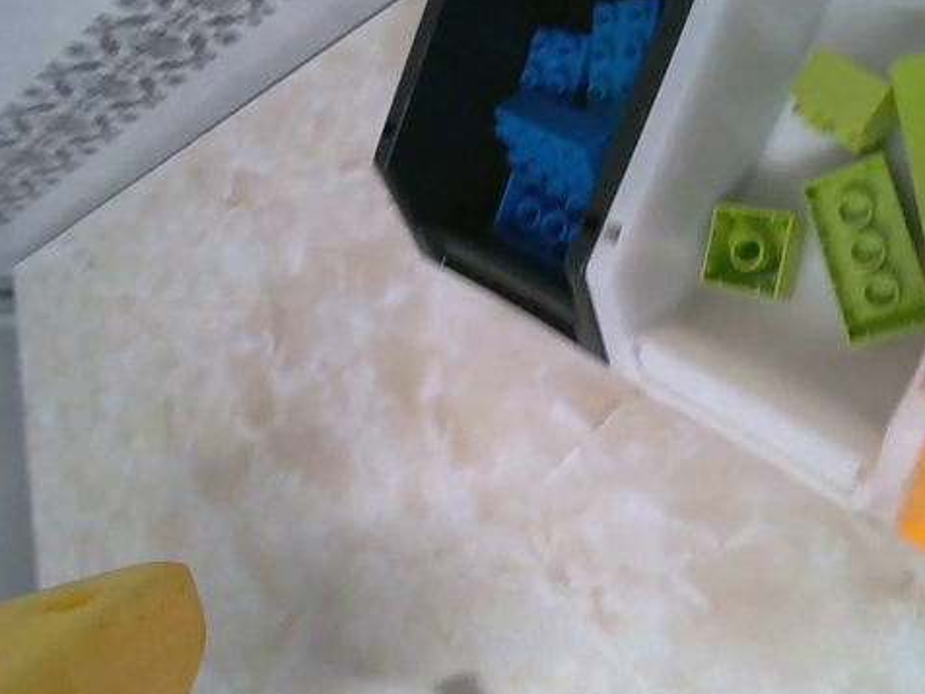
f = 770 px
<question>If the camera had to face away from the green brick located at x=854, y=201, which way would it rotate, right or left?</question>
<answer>Left</answer>
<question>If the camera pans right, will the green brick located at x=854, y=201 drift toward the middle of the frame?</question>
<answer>Yes</answer>
